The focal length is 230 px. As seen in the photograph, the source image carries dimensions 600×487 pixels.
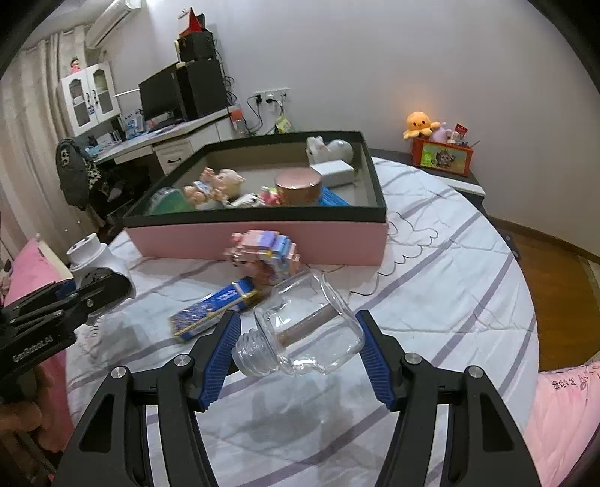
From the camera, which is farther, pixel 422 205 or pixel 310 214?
pixel 422 205

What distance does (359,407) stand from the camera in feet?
0.373

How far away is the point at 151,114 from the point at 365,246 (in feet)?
6.376

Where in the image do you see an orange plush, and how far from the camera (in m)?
[418,124], 0.891 m

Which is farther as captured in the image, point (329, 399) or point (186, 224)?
point (186, 224)

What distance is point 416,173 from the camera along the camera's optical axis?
0.307 metres

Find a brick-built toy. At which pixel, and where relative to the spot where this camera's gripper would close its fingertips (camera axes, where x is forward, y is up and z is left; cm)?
(268, 253), offset (3.5, 3.9, 2.0)

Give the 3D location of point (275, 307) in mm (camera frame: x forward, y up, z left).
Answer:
(103, -23, 9)

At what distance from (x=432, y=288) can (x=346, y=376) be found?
101 millimetres

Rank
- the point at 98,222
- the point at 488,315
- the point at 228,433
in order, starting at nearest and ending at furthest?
the point at 228,433 < the point at 488,315 < the point at 98,222

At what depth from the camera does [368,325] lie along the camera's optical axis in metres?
0.093

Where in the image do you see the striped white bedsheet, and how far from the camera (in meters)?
(450, 281), 0.168 meters

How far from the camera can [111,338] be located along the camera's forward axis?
161 millimetres

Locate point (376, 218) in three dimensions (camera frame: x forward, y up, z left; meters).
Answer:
(0.165, 0.029, -0.061)

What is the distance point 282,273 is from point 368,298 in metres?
0.070

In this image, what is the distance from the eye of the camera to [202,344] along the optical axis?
86 mm

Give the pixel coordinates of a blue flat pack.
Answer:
(213, 305)

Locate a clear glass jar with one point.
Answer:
(303,330)

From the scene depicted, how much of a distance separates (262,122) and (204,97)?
0.423m

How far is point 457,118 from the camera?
0.884m

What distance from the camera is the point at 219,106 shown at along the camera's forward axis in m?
1.160

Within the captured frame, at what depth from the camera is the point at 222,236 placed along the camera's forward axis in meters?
0.201
